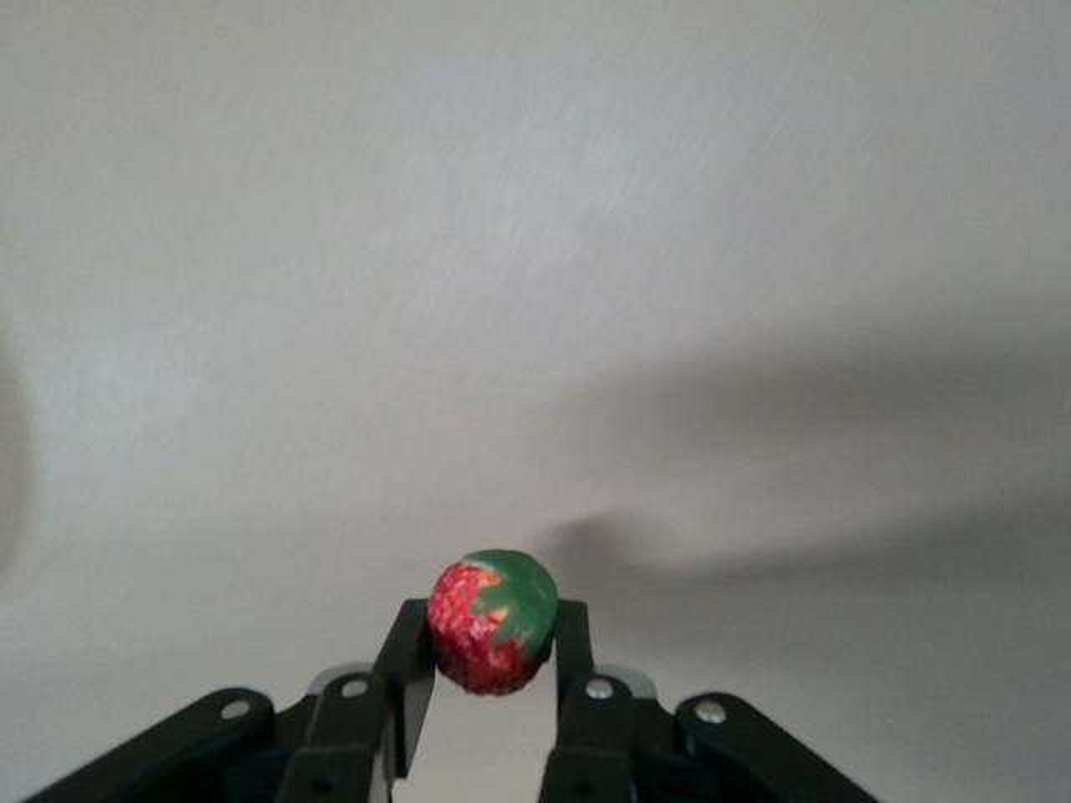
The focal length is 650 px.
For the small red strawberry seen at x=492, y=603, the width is 3 cm.
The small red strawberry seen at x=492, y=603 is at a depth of 14 cm.
